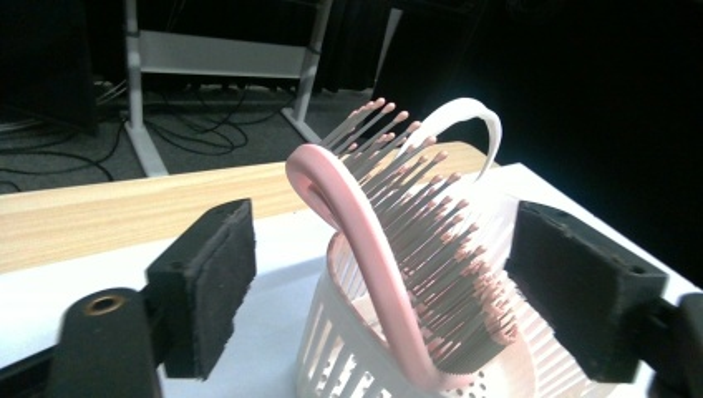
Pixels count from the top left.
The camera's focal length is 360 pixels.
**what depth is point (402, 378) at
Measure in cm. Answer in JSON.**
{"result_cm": 11.9}

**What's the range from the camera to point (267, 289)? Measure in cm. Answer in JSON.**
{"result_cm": 24.2}

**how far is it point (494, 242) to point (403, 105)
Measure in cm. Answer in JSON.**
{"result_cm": 140.1}

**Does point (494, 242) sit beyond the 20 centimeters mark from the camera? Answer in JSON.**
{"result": true}

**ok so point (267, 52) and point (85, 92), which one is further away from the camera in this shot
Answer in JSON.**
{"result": "point (267, 52)"}

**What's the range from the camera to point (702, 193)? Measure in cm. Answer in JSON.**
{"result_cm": 97.6}

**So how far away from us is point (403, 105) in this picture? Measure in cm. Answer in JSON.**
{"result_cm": 157.0}

